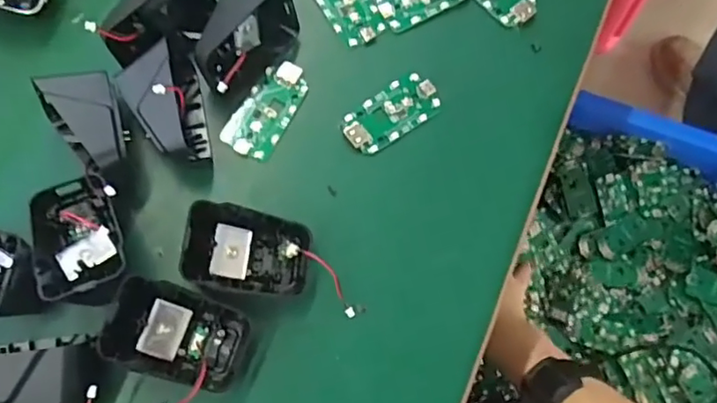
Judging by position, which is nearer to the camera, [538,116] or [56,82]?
[56,82]

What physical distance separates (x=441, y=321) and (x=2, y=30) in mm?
337

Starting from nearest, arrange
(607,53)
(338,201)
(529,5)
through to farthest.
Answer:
(338,201)
(529,5)
(607,53)

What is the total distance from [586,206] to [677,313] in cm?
14.4

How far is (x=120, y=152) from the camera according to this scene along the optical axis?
302mm

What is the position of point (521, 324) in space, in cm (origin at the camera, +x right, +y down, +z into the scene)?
(14.1, 10.8, 50.0)

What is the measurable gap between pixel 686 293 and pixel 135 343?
22.25 inches

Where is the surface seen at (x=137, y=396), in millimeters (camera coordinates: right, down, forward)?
(-119, 105, 296)

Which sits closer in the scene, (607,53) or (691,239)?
(691,239)

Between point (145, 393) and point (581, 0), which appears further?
point (581, 0)

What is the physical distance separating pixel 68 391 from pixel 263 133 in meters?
0.176

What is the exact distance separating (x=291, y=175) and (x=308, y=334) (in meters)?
0.095

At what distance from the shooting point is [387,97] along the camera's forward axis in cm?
36.1

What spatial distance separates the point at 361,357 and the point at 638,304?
16.54 inches

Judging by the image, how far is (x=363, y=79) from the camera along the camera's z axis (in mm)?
365

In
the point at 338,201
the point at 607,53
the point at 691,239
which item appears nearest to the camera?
the point at 338,201

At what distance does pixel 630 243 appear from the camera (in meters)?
0.649

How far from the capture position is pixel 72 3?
377 millimetres

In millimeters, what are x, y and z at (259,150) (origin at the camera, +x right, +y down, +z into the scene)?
(-60, -30, 343)

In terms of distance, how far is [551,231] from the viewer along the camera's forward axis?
641 millimetres

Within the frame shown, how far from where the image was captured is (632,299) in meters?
0.618

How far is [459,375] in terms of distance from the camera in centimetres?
31.4

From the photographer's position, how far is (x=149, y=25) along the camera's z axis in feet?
1.140
